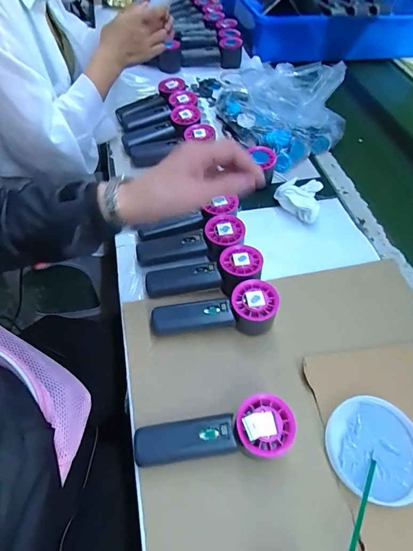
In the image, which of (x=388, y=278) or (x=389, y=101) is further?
(x=389, y=101)

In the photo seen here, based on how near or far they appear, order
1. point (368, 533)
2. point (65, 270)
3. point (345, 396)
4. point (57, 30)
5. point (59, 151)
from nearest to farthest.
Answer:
1. point (368, 533)
2. point (345, 396)
3. point (59, 151)
4. point (57, 30)
5. point (65, 270)

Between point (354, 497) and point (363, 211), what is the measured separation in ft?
1.439

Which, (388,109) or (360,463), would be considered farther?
(388,109)

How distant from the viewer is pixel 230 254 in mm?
443

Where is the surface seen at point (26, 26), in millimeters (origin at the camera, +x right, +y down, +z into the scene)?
(-274, -379, 503)

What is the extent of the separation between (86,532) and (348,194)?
2.227 ft

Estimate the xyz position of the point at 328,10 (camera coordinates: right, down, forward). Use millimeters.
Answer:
(423, -914, 1136)

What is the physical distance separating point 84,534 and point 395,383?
0.454 m

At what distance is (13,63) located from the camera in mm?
477

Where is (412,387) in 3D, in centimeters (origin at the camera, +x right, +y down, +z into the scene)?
(23.7, 12.9, 37.8)

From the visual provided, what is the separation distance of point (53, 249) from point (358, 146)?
68.0cm

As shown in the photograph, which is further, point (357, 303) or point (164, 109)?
point (164, 109)

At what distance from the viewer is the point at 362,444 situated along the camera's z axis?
35.6 centimetres

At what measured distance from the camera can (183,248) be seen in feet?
1.551

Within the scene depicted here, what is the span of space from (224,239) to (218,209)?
58mm

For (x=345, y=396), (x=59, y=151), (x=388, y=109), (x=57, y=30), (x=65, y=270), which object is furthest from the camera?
(x=65, y=270)

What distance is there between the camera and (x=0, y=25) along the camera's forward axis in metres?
0.457

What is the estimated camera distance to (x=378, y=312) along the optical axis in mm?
547

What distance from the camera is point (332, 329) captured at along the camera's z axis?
1.991 ft

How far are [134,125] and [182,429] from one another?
0.568m

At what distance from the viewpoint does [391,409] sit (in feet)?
1.195

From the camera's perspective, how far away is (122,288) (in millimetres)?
456
